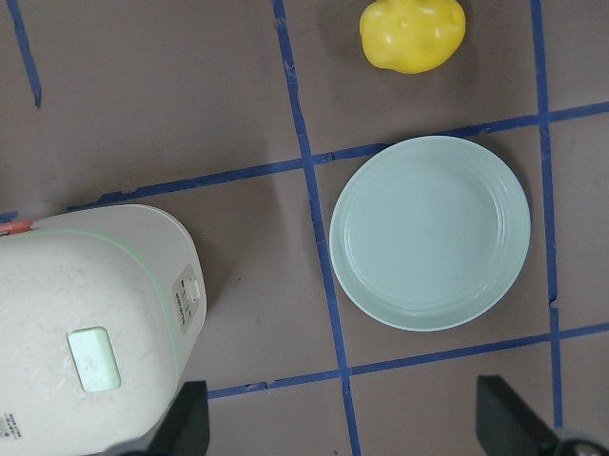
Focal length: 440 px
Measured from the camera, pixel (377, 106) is 43.5 cm away.
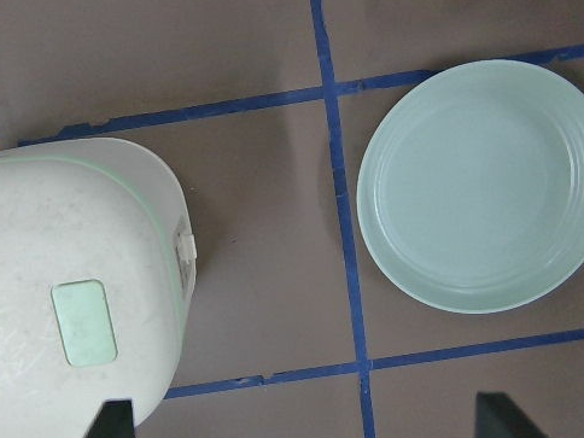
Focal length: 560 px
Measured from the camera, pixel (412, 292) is 46.1 cm away.
